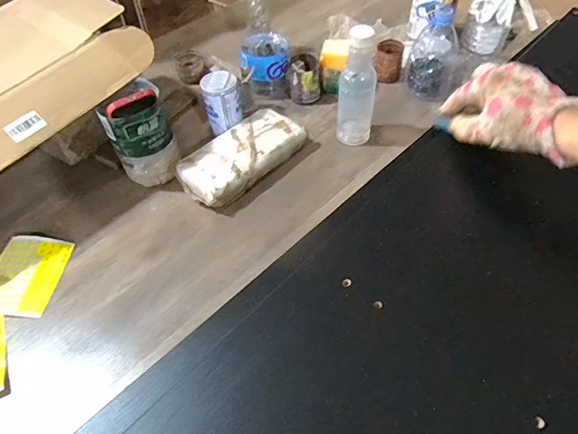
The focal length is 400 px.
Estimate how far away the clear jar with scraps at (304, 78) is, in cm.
84.7
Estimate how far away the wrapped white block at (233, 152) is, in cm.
72.6
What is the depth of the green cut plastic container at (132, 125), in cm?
68.4
